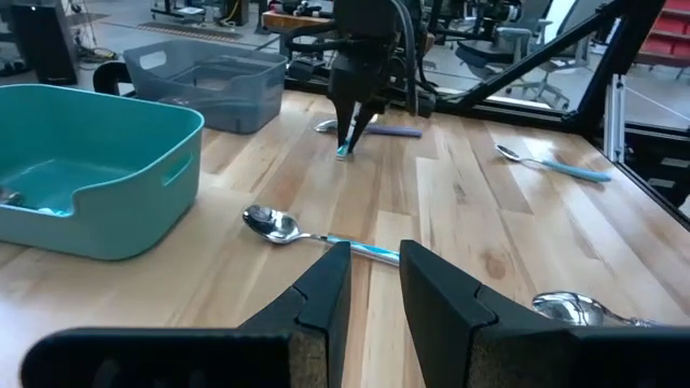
the teal-handled spoon at (313,235) depth from viewpoint: 12.5 inches.
point-to-point distance the teal-handled spoon at (313,235)–the tabletop at (336,185): 3.7 inches.
range to the tabletop at (336,185): 15.6 inches.
camera-nearest of point (367,158) and point (41,334): Point (41,334).
direct distance point (664,303)–point (251,168): 16.4 inches.
point (633,290) z distance from camera: 12.0 inches.
